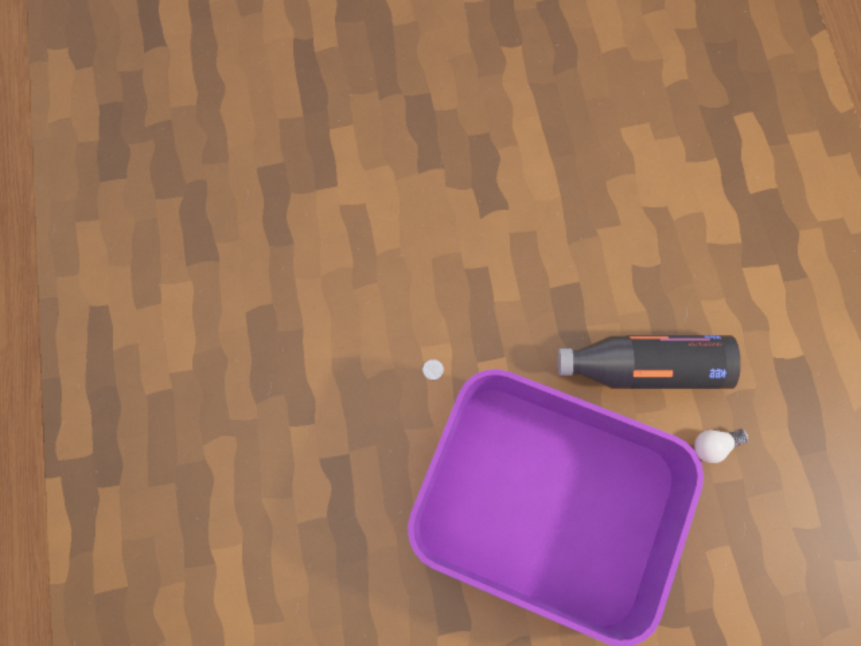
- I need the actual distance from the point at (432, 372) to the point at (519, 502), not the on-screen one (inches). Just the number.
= 7
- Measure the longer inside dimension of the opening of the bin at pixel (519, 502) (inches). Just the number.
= 9
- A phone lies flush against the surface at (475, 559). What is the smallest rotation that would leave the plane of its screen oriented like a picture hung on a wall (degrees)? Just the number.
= 90
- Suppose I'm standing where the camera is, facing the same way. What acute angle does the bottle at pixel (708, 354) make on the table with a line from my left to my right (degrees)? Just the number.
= 1
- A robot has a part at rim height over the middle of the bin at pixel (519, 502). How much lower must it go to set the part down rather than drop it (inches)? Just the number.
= 4
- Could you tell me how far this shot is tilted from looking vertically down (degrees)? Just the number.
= 15
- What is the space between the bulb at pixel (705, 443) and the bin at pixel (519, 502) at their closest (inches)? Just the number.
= 1
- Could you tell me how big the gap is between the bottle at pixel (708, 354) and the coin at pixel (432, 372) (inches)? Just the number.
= 5
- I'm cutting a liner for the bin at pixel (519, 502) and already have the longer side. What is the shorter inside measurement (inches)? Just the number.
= 8
